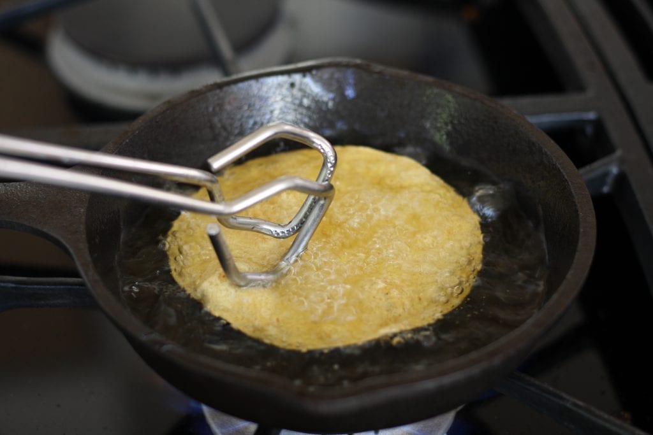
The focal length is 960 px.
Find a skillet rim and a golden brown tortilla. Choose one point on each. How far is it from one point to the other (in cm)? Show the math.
Skillet rim: at (381, 382), depth ≈ 33.0 cm
Golden brown tortilla: at (345, 261), depth ≈ 41.3 cm
Offset across the image ≈ 3.9 cm
Depth offset = 41.3 - 33.0 = 8.3 cm
Distance = √(offset across the image² + depth offset²) = √(3.9² + 8.3²) = 9.2 cm
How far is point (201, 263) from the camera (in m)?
0.422
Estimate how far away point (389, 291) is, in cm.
40.1
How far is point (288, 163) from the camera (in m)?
0.476
